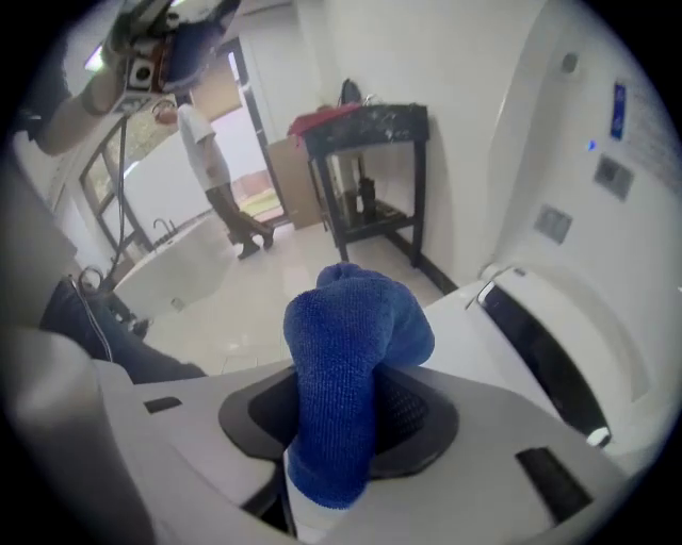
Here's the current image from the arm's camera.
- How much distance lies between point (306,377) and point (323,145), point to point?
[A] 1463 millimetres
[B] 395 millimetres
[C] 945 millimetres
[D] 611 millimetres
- D
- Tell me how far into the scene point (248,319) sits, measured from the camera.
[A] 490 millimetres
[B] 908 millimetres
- B
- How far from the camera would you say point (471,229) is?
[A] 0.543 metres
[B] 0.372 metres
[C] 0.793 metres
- A
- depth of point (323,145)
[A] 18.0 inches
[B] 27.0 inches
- A
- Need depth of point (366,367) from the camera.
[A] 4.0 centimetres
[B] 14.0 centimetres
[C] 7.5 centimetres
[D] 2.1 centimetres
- C
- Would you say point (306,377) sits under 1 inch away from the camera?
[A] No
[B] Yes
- A
